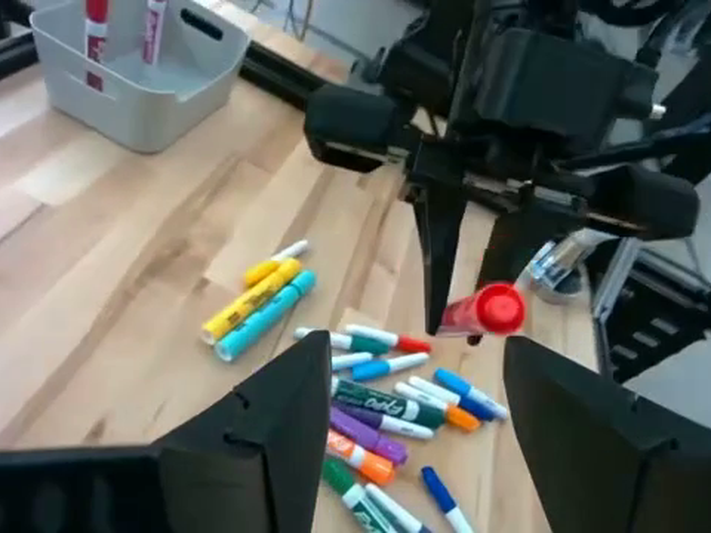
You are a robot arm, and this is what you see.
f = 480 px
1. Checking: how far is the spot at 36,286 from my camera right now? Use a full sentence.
From the viewpoint of this photo, the spot at 36,286 is 15 inches away.
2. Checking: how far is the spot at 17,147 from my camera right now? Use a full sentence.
From the viewpoint of this photo, the spot at 17,147 is 18 inches away.
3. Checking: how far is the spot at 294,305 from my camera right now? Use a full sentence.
From the viewpoint of this photo, the spot at 294,305 is 18 inches away.
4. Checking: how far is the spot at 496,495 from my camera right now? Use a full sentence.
From the viewpoint of this photo, the spot at 496,495 is 16 inches away.
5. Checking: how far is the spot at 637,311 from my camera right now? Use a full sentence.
From the viewpoint of this photo, the spot at 637,311 is 28 inches away.
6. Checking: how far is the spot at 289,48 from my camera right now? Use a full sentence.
From the viewpoint of this photo, the spot at 289,48 is 29 inches away.
